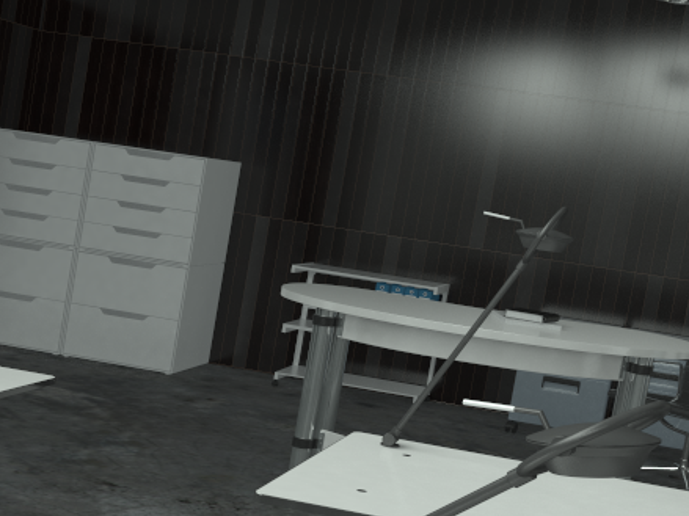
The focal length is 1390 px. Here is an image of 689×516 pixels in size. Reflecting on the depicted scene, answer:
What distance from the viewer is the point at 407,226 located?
773cm

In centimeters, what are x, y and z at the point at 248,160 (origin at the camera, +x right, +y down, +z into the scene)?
(-54, -55, 794)

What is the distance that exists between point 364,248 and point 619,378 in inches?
121

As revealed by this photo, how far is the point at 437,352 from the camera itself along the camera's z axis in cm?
484

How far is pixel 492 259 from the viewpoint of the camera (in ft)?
25.0

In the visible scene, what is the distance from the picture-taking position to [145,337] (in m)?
7.48

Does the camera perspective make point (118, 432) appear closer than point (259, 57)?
Yes

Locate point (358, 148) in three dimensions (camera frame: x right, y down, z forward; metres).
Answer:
(0.08, -0.61, 7.78)

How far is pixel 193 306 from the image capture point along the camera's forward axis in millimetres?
7597

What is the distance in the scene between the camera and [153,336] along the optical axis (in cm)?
747

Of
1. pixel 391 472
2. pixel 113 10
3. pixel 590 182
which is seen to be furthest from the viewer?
pixel 113 10

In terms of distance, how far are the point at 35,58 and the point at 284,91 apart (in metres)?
1.51

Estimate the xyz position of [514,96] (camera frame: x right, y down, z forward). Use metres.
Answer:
(0.93, -0.88, 7.58)

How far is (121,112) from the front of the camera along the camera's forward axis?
8.11 meters

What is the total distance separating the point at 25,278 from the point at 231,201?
1197mm

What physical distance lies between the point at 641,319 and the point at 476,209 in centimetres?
108

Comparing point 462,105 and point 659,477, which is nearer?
point 659,477

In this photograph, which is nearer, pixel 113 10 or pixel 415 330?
pixel 415 330

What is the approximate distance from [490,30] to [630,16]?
0.76m

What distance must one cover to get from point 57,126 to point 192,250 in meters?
1.38

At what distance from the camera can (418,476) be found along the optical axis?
2632 millimetres

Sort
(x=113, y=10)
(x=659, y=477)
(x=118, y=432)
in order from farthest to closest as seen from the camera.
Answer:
(x=113, y=10), (x=659, y=477), (x=118, y=432)

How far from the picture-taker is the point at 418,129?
25.3 ft
